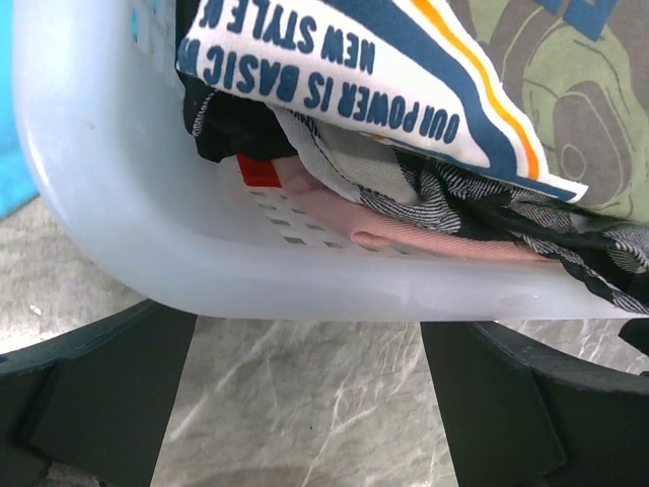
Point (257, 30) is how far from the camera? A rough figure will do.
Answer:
~65 millimeters.
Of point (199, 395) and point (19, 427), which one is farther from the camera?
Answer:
Point (199, 395).
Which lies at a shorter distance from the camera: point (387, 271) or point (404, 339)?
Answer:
Point (387, 271).
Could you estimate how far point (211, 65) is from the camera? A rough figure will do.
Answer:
~66 millimeters.
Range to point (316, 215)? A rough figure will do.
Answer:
~101 millimeters.
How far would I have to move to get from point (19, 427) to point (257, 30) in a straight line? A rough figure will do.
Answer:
~75 millimeters.
